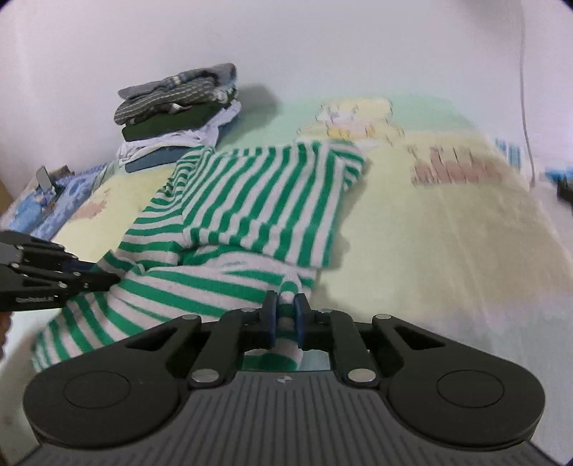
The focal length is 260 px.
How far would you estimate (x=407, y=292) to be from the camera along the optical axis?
0.558 ft

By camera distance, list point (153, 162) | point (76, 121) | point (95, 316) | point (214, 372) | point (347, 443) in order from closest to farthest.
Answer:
point (347, 443), point (214, 372), point (95, 316), point (153, 162), point (76, 121)

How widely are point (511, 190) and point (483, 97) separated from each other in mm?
392

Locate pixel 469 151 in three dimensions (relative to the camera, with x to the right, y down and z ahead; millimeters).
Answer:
(241, -108, 277)

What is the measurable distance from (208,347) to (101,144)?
0.974 metres

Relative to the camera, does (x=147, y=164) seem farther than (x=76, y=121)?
No

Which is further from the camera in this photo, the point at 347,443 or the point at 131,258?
the point at 131,258

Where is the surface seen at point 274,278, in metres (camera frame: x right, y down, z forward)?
(-0.006, 0.029, 0.178)

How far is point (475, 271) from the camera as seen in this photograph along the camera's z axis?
16.3 centimetres

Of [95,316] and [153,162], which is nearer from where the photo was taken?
[95,316]

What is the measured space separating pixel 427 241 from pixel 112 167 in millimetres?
807

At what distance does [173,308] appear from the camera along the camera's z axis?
163mm

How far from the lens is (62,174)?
84.2 centimetres

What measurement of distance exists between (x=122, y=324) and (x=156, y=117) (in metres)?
0.395

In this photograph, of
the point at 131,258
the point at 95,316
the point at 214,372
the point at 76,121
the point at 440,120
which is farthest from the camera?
the point at 76,121

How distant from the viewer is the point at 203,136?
423 mm

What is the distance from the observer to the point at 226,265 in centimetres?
19.3

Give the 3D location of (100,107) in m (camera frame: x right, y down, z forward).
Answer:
(-0.591, -0.409, 0.639)

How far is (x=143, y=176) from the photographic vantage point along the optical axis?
46.0cm

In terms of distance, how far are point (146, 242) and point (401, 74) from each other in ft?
1.844

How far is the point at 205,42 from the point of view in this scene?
488mm

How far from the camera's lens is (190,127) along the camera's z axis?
0.416 metres

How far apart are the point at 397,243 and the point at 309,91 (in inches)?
18.43
